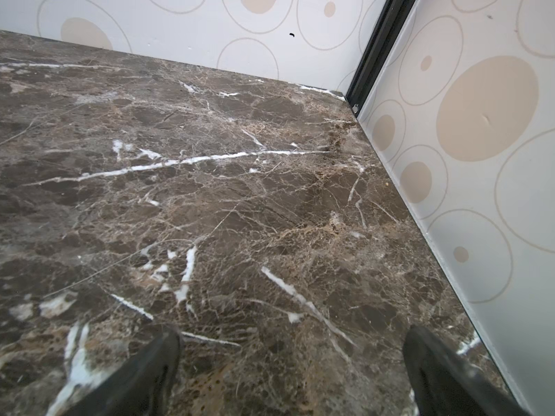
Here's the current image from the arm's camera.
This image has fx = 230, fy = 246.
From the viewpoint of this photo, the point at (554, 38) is nineteen centimetres away.
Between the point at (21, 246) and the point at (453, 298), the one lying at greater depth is the point at (453, 298).
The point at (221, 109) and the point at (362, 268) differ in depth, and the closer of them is the point at (362, 268).
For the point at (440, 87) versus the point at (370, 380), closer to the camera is the point at (370, 380).
